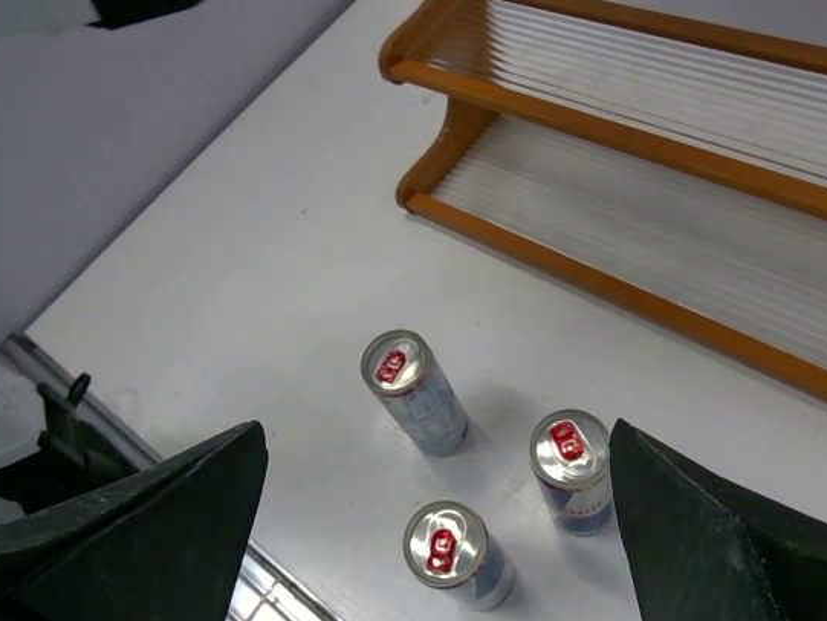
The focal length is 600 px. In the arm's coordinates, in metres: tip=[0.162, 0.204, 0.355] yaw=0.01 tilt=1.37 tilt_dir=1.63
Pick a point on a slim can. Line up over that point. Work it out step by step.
Slim can: pixel (570, 442)
Where the gripper would land: (565, 604)
Error right in the image ≈ 0.021 m
Error up in the image ≈ 0.078 m
Image right, in the arm's axes = (cos(yaw), sin(yaw)) = (cos(0.01), sin(0.01)) = (1.000, 0.010)
Image up, in the arm's axes = (-sin(yaw), cos(yaw)) = (-0.010, 1.000)
Move = error right * image right + error up * image up = 0.021 * (1.000, 0.010) + 0.078 * (-0.010, 1.000) = (0.020, 0.078) m
Target = tip + move = (0.162, 0.204) + (0.020, 0.078) = (0.182, 0.282) m
Length of the move = sqrt(0.020^2 + 0.078^2) = 0.081 m
Lined up already (within 0.02 m)? 0.081 >= 0.02, so no
